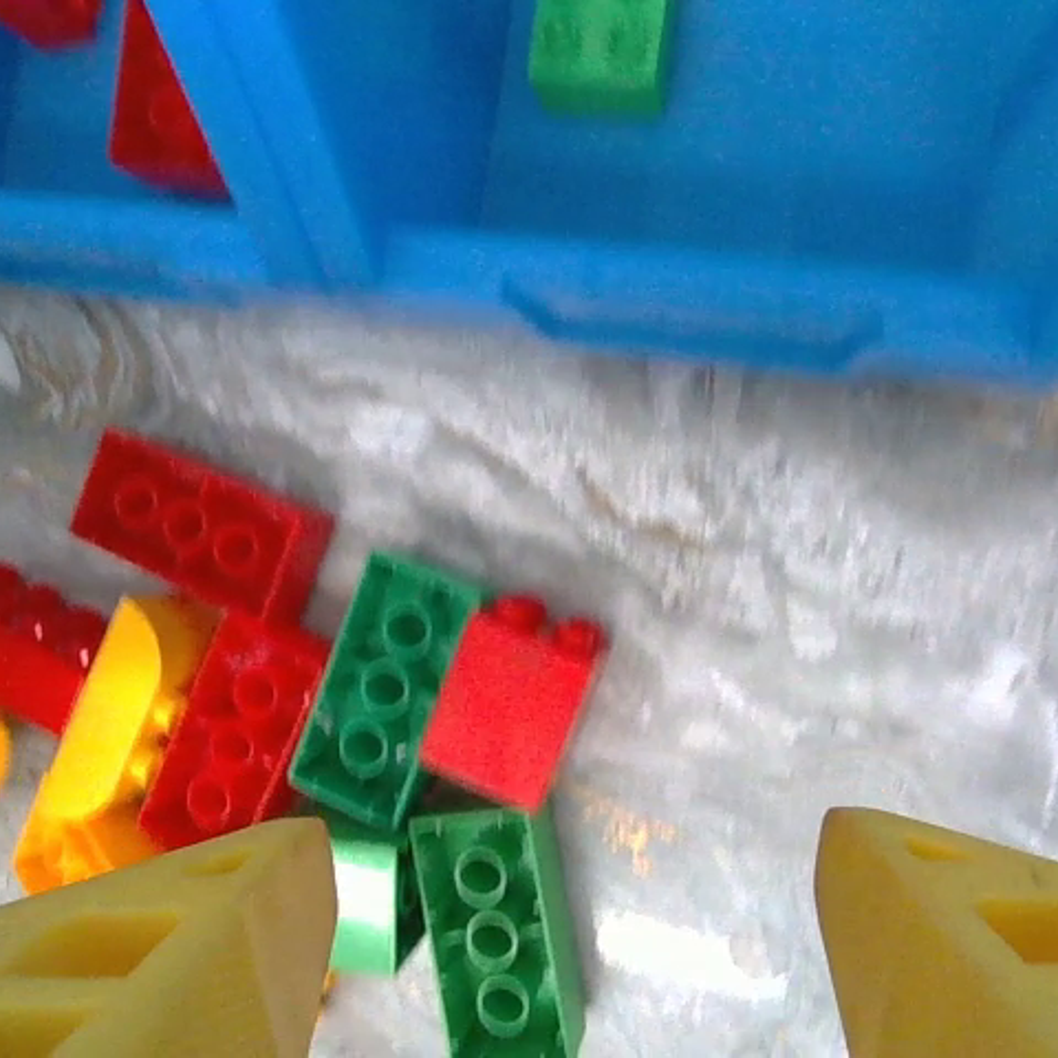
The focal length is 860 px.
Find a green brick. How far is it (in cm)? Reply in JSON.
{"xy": [600, 54], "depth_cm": 20.5}
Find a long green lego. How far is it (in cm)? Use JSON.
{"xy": [355, 754], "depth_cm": 21.9}
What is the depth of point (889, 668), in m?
0.213
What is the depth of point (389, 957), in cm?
20.5
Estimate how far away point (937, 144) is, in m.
0.208
